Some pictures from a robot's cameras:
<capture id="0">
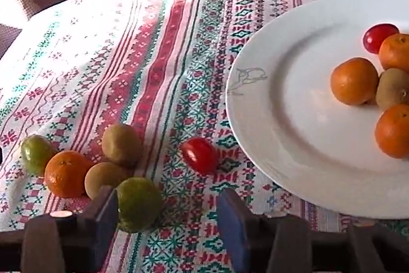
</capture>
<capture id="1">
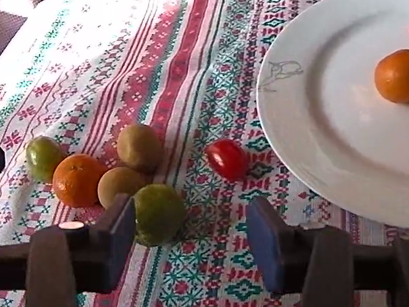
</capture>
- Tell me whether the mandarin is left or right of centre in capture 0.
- left
